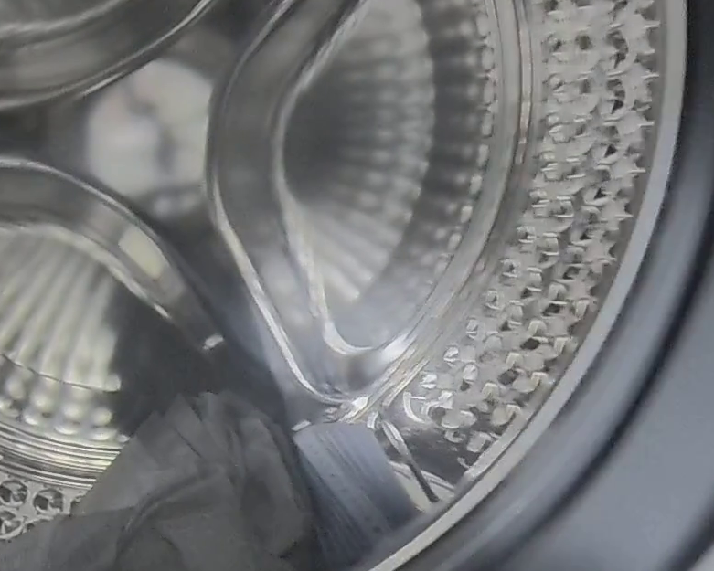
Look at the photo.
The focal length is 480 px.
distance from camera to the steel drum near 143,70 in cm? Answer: 26.1 cm
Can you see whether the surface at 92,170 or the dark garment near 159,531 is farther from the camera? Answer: The surface at 92,170
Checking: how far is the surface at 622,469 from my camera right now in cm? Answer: 11.7 cm
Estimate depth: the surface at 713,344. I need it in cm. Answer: 9.6 cm
